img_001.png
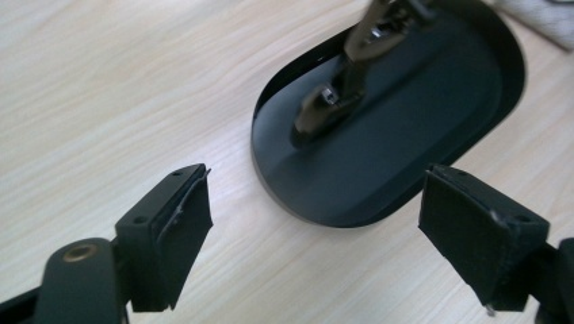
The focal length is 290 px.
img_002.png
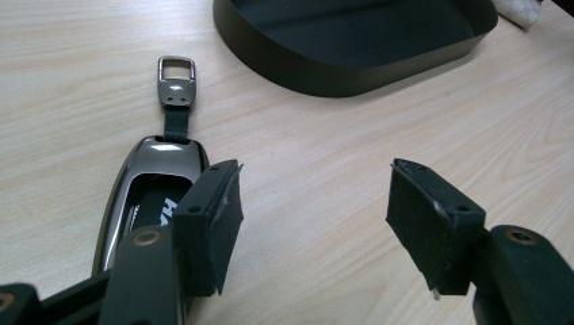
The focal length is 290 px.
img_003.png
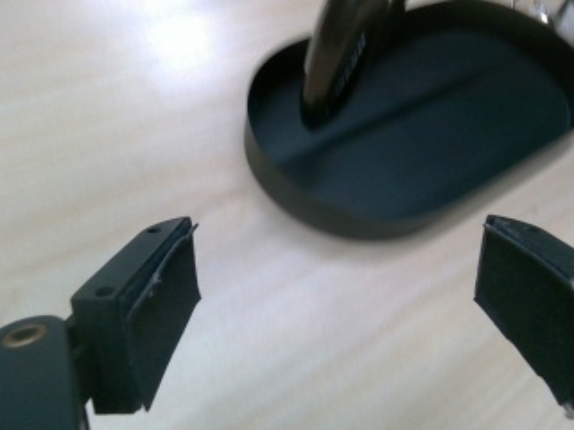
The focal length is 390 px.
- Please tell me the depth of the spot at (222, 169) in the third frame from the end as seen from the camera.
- 0.251 m.
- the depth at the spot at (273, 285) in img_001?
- 0.238 m.
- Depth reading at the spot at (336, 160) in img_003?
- 0.258 m.
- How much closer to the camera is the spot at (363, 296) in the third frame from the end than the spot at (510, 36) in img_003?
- 0.099 m.
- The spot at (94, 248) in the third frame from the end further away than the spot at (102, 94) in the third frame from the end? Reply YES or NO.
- NO.
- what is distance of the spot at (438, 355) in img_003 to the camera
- 0.203 m.
